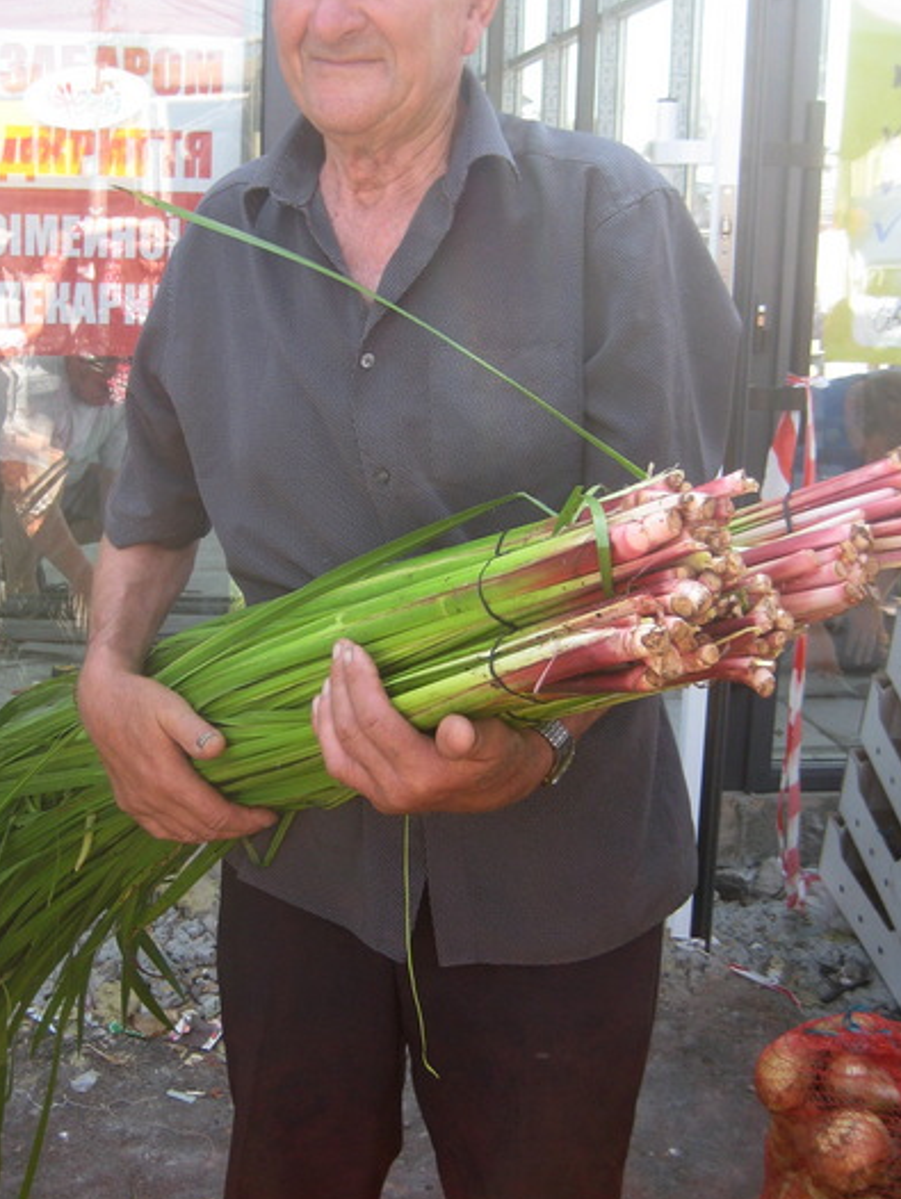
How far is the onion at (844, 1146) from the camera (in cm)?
218.4
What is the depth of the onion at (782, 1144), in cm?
234.4
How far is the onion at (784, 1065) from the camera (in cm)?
234.4
